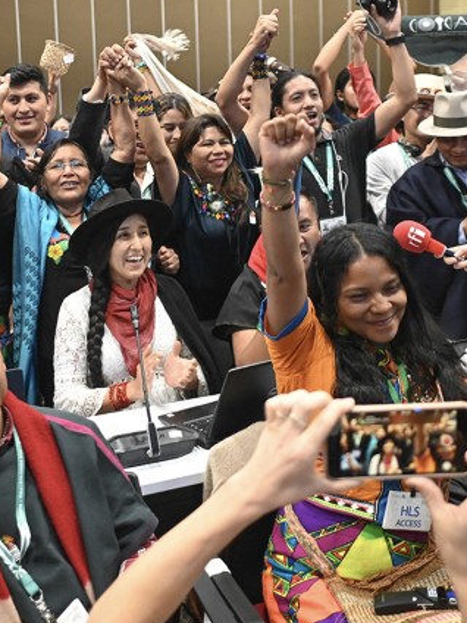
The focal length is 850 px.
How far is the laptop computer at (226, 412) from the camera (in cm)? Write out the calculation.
Edge pixels: (175, 425), (270, 362)
True size ~ 32.1 cm
Apparent size = sqrt((270 - 175)**2 + (425 - 362)**2) = 114 px
Depth = focal length * true size / apparent size = 850 * 32.1 / 114 = 239.3 cm
